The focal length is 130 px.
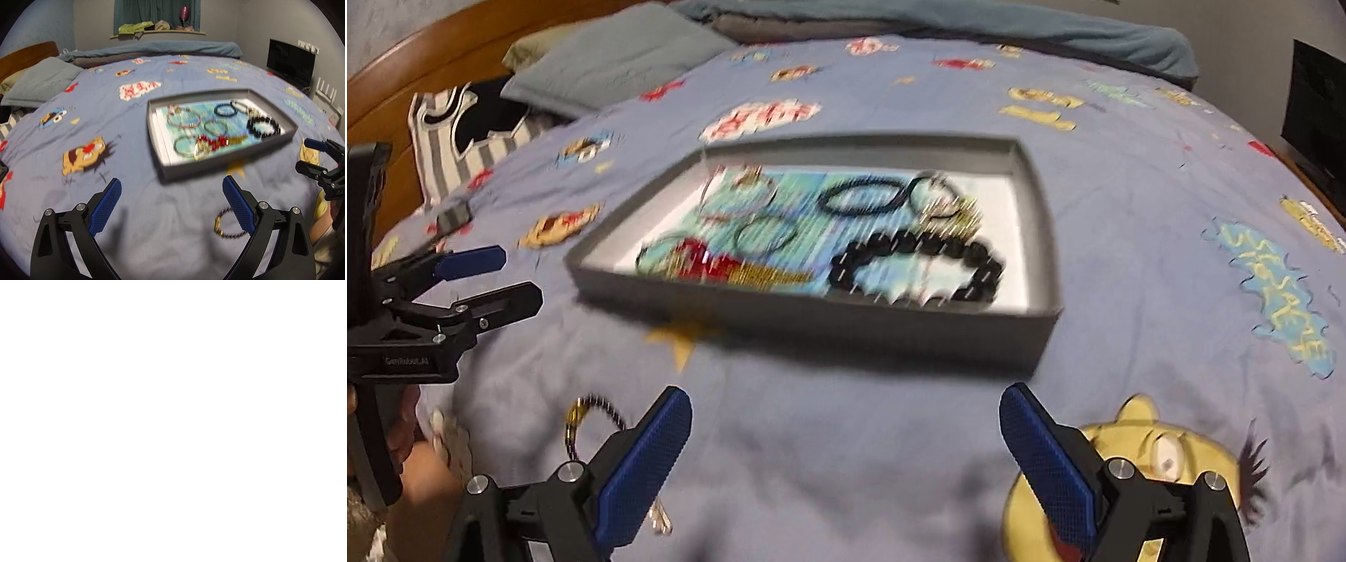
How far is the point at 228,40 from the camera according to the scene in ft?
6.01

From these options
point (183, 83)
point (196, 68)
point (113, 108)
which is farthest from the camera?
point (196, 68)

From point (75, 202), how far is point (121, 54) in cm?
115.6

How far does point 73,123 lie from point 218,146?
13.72 inches

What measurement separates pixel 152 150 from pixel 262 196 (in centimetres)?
19.1

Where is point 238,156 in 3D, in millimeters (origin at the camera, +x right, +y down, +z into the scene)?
(97, 21, 178)

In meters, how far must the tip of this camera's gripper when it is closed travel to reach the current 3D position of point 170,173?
0.03

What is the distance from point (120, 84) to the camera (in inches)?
18.20

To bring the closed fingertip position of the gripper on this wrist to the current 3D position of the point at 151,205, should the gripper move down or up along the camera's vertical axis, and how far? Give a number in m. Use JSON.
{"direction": "down", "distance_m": 0.041}

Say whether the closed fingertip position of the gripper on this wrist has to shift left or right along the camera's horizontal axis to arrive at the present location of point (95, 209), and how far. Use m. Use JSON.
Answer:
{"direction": "left", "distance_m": 0.048}

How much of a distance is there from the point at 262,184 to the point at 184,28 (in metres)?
2.73

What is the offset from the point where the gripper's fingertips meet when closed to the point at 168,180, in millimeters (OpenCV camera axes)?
(-6, 15, 41)

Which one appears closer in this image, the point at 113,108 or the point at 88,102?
the point at 113,108

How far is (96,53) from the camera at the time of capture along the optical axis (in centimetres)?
82.8

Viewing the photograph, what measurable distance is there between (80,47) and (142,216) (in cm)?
258.5

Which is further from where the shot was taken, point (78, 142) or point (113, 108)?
point (113, 108)

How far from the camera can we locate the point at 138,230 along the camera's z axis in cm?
12.4

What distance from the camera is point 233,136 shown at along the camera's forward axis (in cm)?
22.8

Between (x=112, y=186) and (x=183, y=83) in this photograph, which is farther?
(x=183, y=83)

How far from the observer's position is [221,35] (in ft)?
5.74

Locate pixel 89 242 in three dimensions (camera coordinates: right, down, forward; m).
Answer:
(-0.039, 0.047, 0.039)

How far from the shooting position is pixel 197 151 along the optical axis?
0.673 feet

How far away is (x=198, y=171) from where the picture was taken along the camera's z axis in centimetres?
17.2

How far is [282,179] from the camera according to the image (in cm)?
16.9

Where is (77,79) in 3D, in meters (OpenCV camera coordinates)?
(-0.587, -0.386, 0.591)

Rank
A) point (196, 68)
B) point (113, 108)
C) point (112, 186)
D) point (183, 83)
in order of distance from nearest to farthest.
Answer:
point (112, 186) < point (113, 108) < point (183, 83) < point (196, 68)

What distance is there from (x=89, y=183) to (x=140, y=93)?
1.006ft
